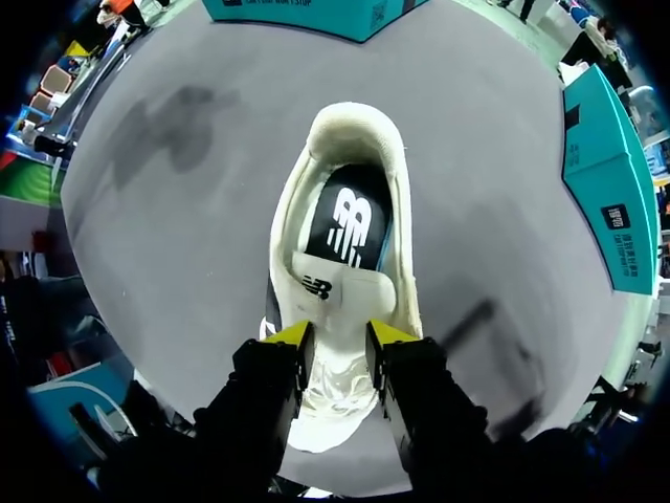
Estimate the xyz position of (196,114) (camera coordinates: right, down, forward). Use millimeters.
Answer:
(-192, -169, 215)

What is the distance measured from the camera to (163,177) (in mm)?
212

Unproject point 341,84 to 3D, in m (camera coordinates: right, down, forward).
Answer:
(0.002, -0.181, 0.210)

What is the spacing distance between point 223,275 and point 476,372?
0.303 m

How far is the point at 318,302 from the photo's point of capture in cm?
10.8

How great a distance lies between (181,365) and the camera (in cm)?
19.9

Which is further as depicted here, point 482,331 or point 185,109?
point 185,109

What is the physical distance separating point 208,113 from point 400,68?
0.820 ft

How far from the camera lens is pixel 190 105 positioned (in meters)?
0.217

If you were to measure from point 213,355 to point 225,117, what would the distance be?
280mm

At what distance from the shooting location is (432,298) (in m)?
0.196

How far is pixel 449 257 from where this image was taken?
0.197 m

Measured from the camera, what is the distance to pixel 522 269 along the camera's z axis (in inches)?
7.60

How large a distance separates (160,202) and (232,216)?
120mm

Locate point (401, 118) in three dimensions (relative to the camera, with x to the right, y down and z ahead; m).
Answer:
(0.066, -0.131, 0.206)

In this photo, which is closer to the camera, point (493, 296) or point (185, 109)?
point (493, 296)

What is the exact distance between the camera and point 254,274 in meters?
0.202

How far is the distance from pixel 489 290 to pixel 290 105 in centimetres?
29.7

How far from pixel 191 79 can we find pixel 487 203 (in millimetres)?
452

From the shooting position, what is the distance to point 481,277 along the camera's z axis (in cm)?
19.5
